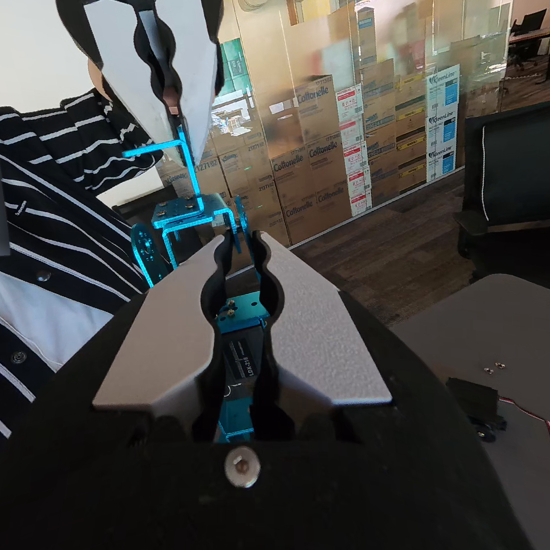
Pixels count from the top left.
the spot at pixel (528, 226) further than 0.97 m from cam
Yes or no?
yes
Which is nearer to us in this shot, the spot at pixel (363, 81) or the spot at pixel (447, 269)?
the spot at pixel (447, 269)
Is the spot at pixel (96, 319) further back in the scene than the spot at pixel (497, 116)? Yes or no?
no
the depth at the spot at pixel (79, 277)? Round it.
0.4 m
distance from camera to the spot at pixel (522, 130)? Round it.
1.4 m
